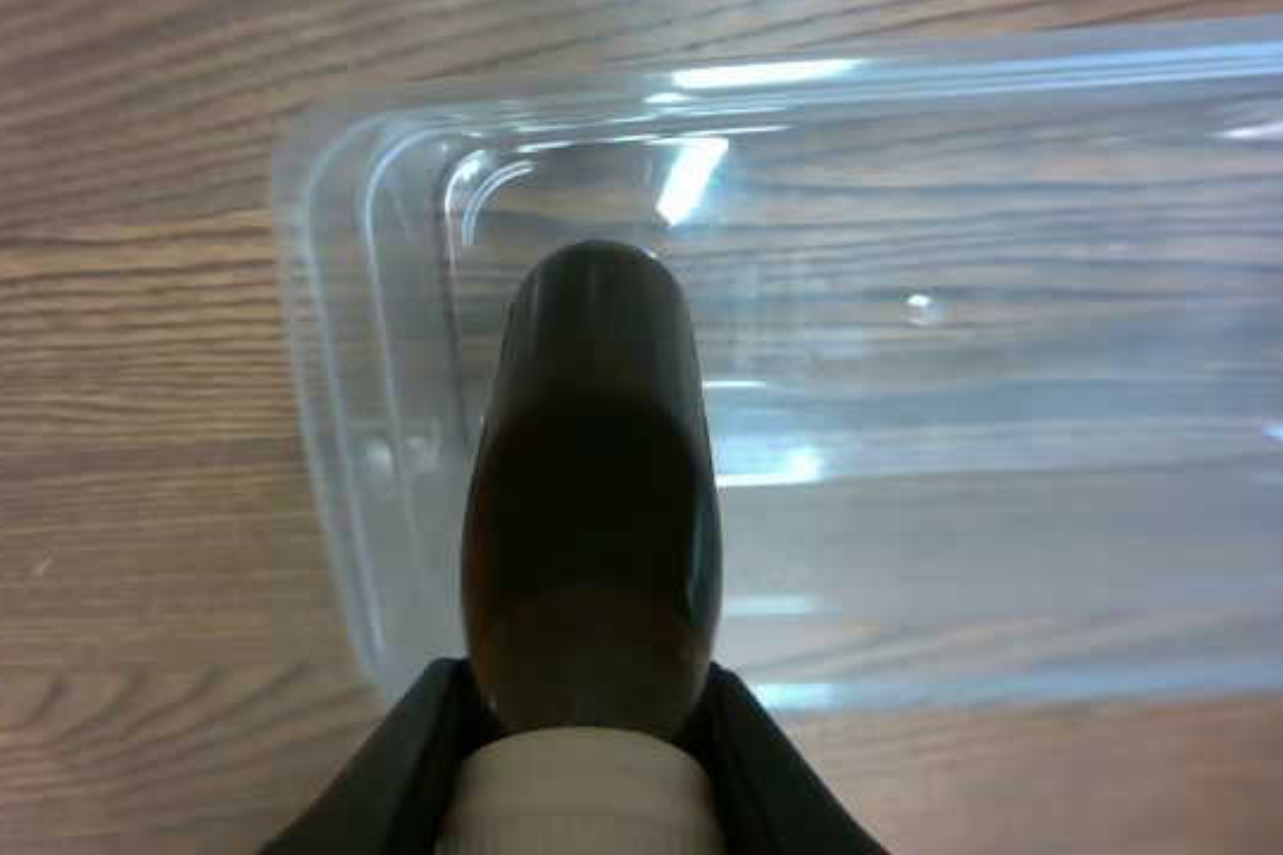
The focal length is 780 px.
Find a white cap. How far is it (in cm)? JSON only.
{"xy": [572, 791], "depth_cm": 6.6}
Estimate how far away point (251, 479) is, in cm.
26.2
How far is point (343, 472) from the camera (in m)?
0.261
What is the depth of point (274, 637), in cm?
28.4
